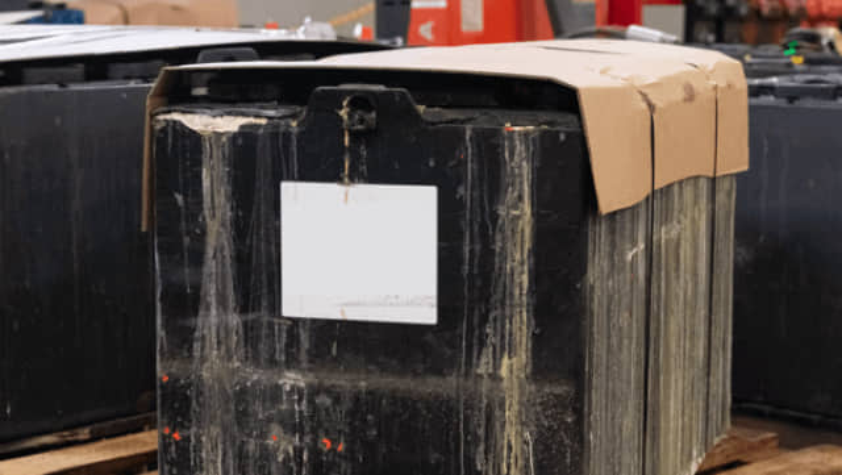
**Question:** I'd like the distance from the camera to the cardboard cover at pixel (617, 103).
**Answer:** 2187 mm

